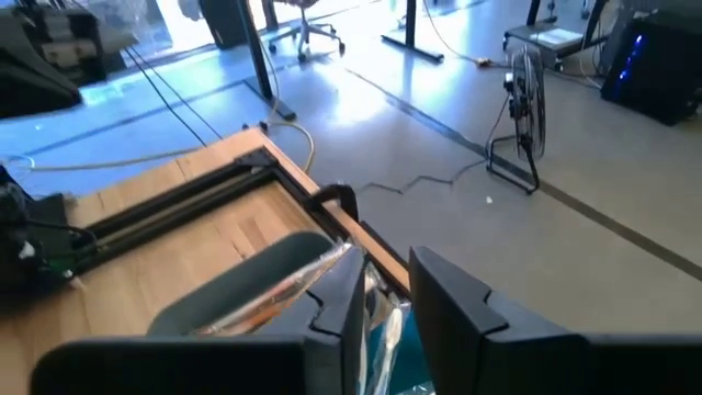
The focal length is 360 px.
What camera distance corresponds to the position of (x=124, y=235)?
1.688 feet

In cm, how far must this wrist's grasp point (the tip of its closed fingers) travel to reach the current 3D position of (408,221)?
156.9

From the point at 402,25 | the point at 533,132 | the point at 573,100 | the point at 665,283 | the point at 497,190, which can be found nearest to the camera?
the point at 665,283

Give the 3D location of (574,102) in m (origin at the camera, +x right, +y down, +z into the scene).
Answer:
(1.427, -0.623, 2.322)

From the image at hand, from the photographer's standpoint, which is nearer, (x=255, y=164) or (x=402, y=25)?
(x=255, y=164)

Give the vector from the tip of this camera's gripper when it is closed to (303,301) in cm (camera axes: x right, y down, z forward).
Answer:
(-2.1, 0.2, -4.0)

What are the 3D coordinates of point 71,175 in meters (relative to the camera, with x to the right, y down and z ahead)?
(-1.683, -0.129, 2.059)

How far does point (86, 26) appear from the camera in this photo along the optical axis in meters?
0.266

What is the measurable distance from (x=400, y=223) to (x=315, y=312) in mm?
1610

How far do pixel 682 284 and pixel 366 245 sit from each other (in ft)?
5.012

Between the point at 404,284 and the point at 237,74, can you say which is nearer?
the point at 404,284

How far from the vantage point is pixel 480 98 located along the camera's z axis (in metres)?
2.416

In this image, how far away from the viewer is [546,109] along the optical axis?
2276 mm

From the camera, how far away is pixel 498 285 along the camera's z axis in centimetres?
138.8

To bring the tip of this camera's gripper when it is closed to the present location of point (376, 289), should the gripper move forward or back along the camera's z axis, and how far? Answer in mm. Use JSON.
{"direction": "forward", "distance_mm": 238}

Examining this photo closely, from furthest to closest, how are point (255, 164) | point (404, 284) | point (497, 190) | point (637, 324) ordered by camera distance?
point (497, 190)
point (637, 324)
point (255, 164)
point (404, 284)

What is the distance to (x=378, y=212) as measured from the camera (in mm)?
1714

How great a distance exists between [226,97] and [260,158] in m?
2.274

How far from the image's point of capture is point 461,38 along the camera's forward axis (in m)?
3.145

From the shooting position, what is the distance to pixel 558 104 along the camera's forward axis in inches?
90.99

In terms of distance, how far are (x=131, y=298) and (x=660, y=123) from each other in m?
2.724

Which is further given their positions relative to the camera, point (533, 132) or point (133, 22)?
point (133, 22)

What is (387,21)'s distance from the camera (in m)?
3.476

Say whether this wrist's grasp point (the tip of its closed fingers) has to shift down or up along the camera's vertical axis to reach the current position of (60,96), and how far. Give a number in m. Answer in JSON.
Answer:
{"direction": "up", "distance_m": 0.076}

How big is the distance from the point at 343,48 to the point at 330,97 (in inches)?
32.60

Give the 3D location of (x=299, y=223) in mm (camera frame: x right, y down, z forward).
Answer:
(-86, 39, 526)

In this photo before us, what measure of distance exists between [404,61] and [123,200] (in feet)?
8.862
